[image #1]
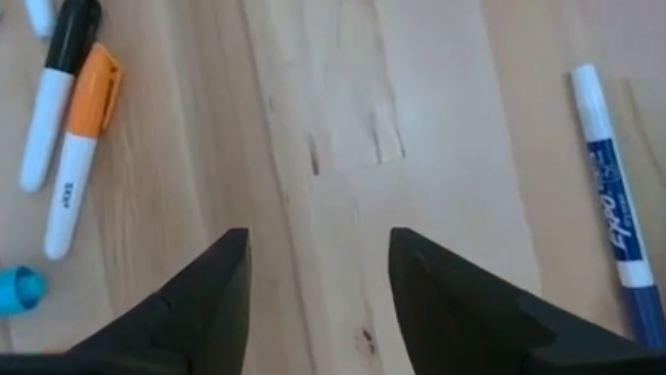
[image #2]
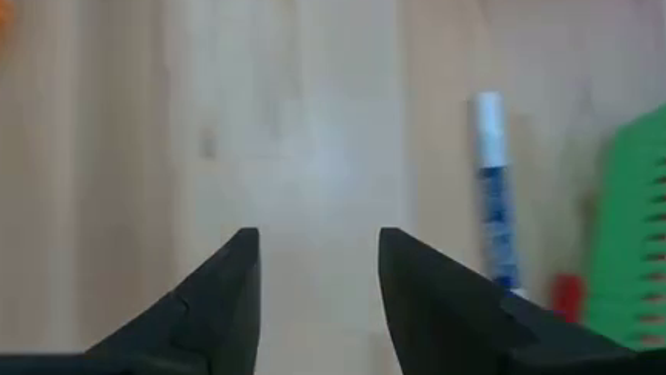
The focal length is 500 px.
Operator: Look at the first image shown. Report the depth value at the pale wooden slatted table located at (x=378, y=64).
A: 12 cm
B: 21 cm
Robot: B
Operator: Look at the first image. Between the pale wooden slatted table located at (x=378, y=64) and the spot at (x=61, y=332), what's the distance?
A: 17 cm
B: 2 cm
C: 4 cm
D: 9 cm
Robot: A
